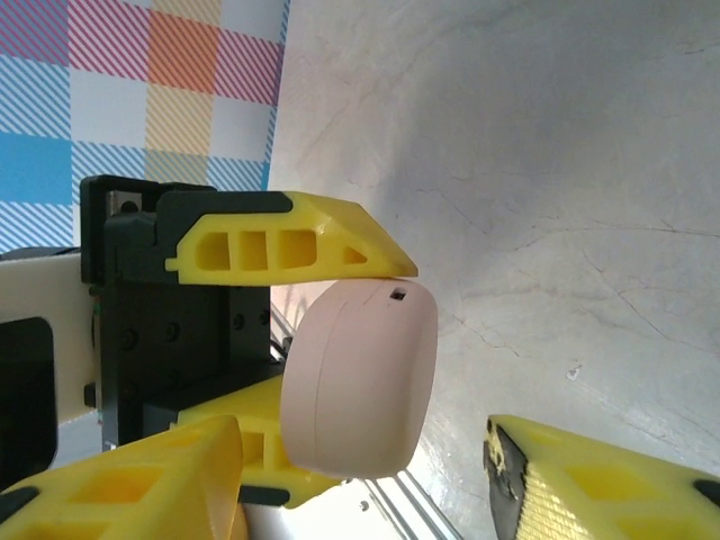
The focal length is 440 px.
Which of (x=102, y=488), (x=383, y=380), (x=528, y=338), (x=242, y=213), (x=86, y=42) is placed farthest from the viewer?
(x=86, y=42)

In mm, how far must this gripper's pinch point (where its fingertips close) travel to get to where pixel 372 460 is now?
9

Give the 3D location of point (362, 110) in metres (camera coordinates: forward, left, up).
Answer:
(0.431, -0.008, 0.157)

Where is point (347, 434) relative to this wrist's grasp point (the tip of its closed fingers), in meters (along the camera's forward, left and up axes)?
(0.004, 0.003, -0.001)

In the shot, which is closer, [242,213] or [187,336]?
[242,213]

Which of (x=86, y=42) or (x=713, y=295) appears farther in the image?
(x=86, y=42)

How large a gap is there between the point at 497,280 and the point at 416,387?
0.213 m

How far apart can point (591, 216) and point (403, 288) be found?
18.2 cm

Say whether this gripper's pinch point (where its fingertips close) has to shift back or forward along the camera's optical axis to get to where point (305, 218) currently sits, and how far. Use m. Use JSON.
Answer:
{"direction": "forward", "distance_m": 0.022}

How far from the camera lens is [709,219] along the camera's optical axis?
0.635 ft

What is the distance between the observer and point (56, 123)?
552mm

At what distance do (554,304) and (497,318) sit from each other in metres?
0.044

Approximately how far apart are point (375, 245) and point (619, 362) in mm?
183

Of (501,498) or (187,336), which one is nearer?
(501,498)

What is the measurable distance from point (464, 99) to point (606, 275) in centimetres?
16.1

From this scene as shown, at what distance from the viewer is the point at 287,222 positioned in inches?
4.54

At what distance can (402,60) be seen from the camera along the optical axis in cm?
37.7

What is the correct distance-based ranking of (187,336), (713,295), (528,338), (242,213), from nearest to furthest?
(242,213), (187,336), (713,295), (528,338)

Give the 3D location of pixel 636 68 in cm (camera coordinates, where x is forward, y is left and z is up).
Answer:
(21.8, -14.0, 10.1)

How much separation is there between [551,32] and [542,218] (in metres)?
0.109

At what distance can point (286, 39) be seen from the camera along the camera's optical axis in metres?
0.646

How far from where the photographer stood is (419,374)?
9.9cm

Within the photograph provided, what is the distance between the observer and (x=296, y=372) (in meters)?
0.101

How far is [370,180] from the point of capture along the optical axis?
42.2 centimetres

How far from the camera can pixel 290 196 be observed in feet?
0.379

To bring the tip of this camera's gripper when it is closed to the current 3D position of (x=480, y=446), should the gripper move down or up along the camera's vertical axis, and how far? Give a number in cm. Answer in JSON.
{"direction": "down", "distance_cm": 8.7}

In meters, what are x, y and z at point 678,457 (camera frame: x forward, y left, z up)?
(0.205, -0.152, -0.087)
